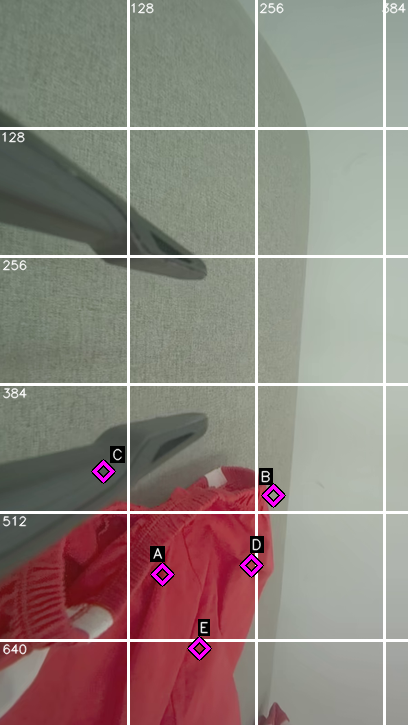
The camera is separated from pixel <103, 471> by 75 mm.
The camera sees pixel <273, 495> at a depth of 413 mm.
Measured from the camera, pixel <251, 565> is 274 mm away.
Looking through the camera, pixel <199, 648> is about 250 mm away.
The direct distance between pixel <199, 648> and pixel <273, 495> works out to 192 mm.
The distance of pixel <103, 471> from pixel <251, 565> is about 251 mm.
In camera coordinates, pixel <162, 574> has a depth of 219 mm.
